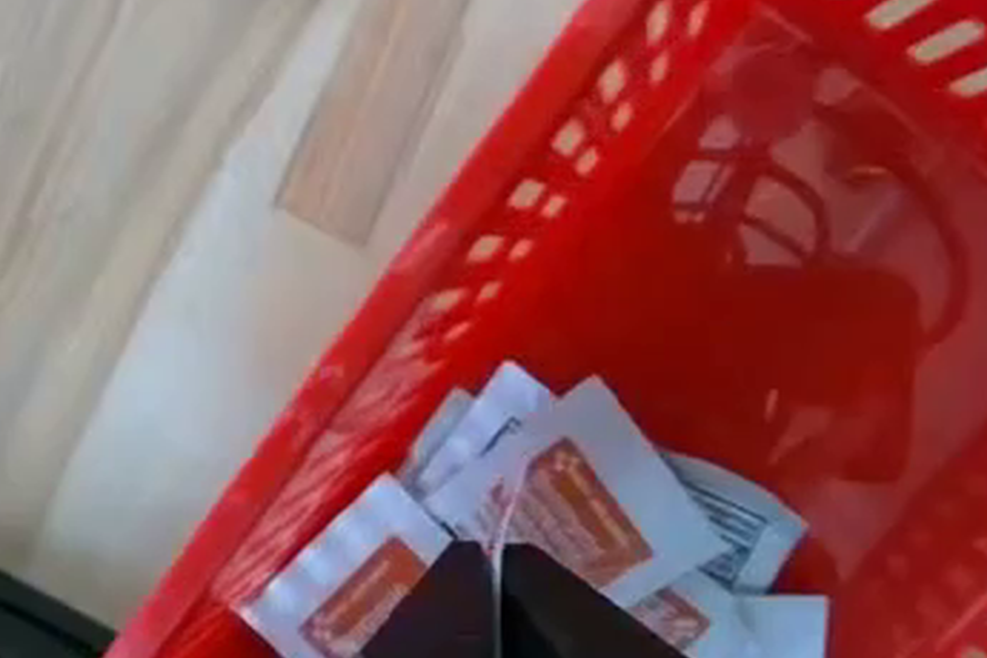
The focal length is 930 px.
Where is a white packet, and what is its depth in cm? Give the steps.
Location: (327, 605)
Opposite edges: (279, 654), (423, 510)
Size in pixels = √((423 - 279)² + (654 - 510)²) = 204 px
True size ≈ 3.3 cm
Depth = focal length × true size / size in pixels = 930 × 3.3 / 204 = 15.0 cm
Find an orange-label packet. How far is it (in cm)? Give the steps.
Location: (605, 510)
Opposite edges: (509, 436), (637, 602)
Size in pixels = √((637 - 509)² + (602 - 436)²) = 210 px
True size ≈ 3.2 cm
Depth = focal length × true size / size in pixels = 930 × 3.2 / 210 = 14.2 cm
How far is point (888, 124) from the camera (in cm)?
12.7
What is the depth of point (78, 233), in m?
0.149
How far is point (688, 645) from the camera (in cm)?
14.2
